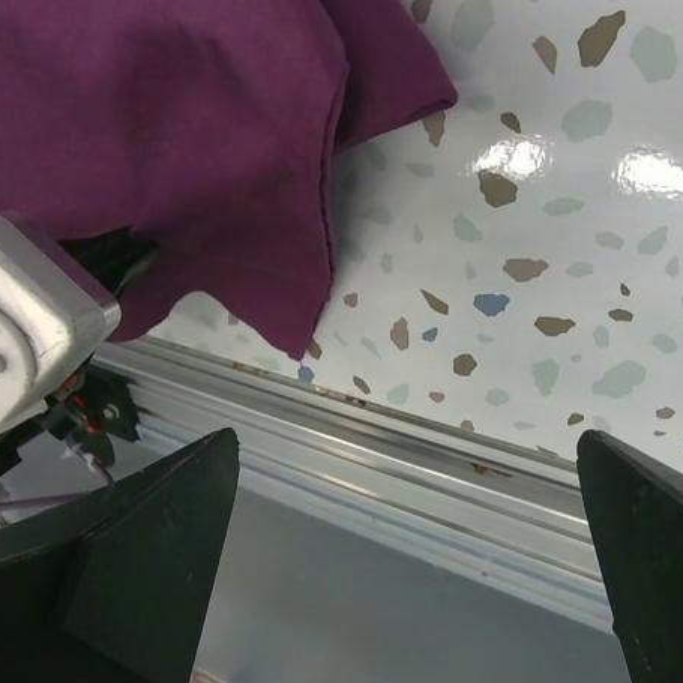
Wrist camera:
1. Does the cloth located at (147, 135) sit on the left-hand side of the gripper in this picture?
Yes.
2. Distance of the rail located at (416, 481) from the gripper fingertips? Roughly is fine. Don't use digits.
Twenty-four centimetres.
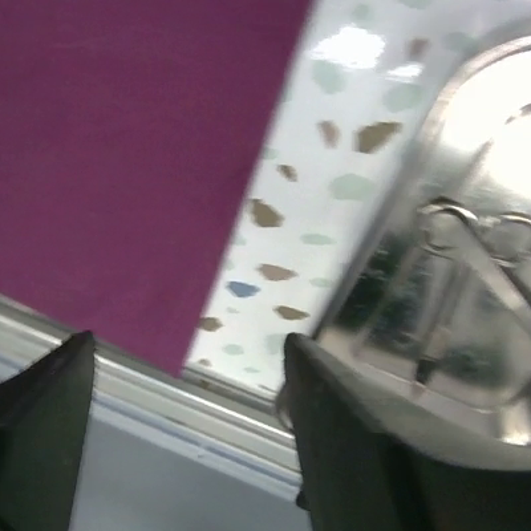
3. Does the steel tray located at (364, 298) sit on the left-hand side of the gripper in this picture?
No.
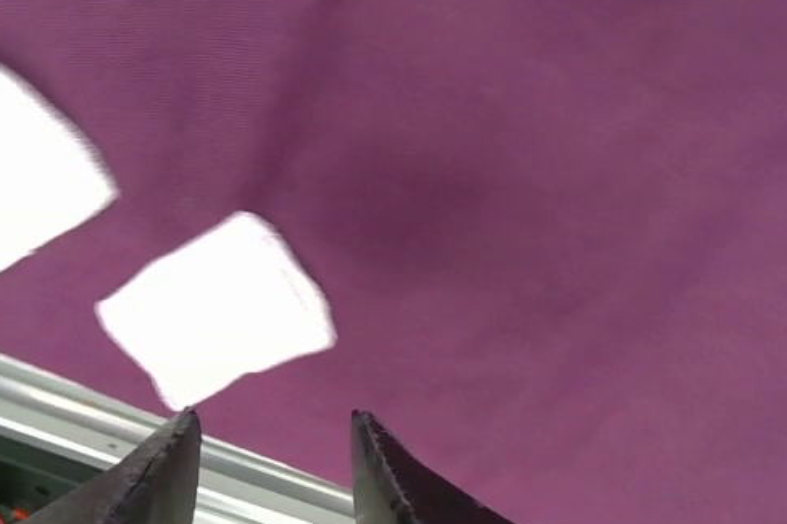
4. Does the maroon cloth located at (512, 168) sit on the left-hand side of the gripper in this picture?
No.
